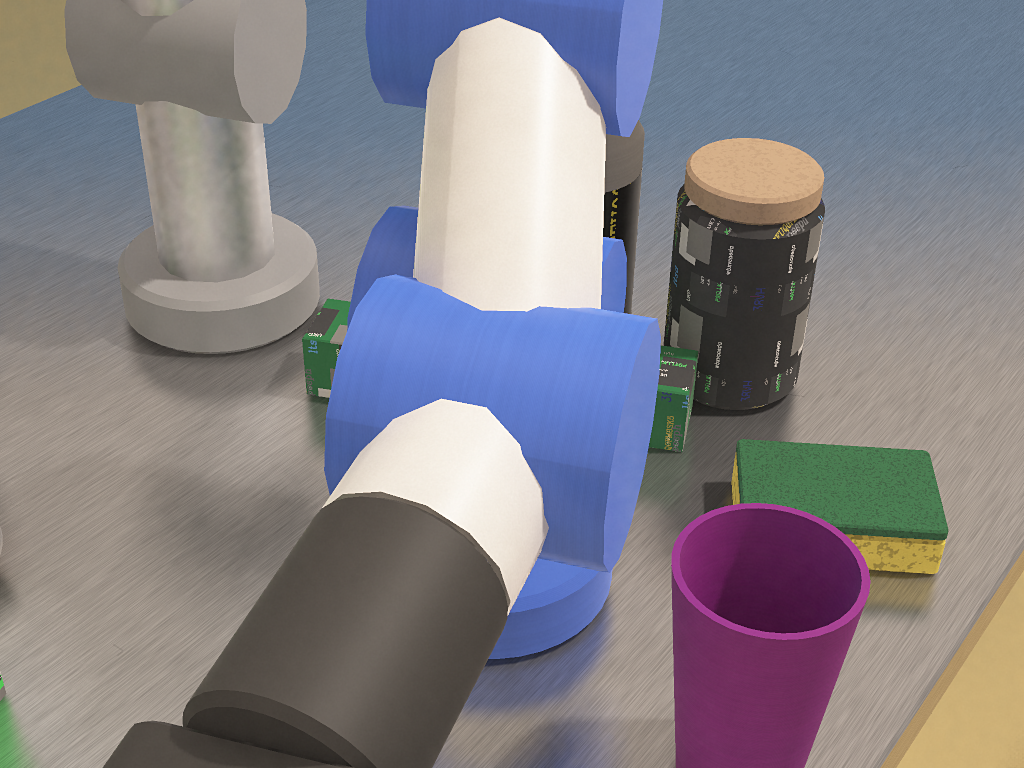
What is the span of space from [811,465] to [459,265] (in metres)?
0.278

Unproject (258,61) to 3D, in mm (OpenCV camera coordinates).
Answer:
(-128, -163, 723)

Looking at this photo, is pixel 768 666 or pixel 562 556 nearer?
pixel 562 556

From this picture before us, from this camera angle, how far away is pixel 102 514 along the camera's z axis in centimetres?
69.1

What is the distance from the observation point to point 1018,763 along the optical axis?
4.645 feet

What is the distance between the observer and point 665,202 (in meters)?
0.952

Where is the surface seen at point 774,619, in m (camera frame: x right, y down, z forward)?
(0.103, 0.092, 0.559)

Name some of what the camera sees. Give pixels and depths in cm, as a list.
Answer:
- sponge [852, 496]: 66.7 cm

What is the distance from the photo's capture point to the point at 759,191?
695 millimetres

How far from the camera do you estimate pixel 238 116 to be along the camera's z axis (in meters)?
0.729

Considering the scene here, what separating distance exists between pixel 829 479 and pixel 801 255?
0.377 feet

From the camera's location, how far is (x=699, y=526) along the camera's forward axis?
0.528 m

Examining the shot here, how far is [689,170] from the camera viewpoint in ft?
2.343

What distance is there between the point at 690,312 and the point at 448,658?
14.91 inches

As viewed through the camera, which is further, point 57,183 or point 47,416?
point 57,183

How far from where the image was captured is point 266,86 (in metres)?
0.737

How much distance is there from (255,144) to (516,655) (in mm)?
323

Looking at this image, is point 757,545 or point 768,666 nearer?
point 768,666
